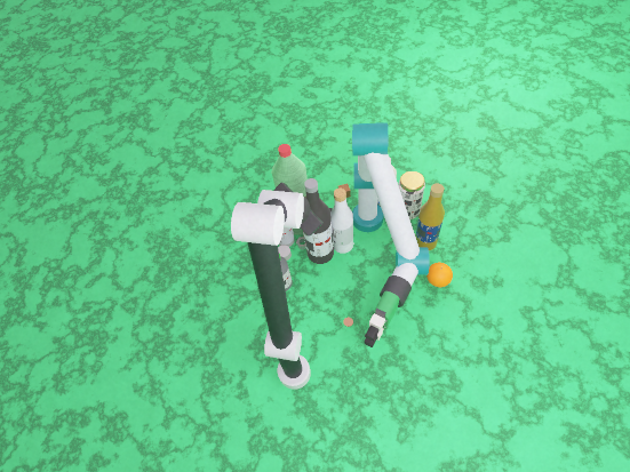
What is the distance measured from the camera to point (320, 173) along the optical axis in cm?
145.0

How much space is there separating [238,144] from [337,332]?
764 millimetres

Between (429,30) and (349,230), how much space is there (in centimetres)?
107.3

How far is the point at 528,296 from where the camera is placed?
1.162 m

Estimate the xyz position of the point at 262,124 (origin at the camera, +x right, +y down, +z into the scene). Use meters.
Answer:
(-0.187, -0.398, 1.603)

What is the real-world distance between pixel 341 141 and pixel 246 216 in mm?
942

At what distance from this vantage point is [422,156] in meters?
1.453

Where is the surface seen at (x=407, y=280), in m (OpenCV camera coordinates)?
(0.219, 0.106, 1.083)

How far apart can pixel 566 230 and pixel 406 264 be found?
0.491 metres

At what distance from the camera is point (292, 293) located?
1220 mm

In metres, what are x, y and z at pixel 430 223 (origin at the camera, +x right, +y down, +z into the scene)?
(0.290, -0.031, 1.153)

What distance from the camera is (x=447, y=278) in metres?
1.154

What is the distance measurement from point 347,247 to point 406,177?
0.807ft

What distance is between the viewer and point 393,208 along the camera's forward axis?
104.2 centimetres

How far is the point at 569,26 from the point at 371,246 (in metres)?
1.222

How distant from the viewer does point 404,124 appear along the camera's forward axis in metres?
1.540

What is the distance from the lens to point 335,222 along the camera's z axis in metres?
1.163

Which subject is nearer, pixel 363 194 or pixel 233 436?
pixel 233 436

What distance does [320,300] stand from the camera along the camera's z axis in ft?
3.944
